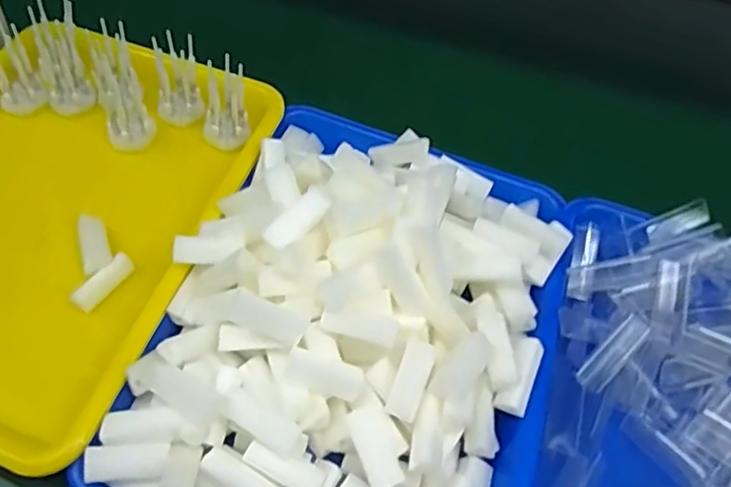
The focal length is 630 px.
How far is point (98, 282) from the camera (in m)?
0.427
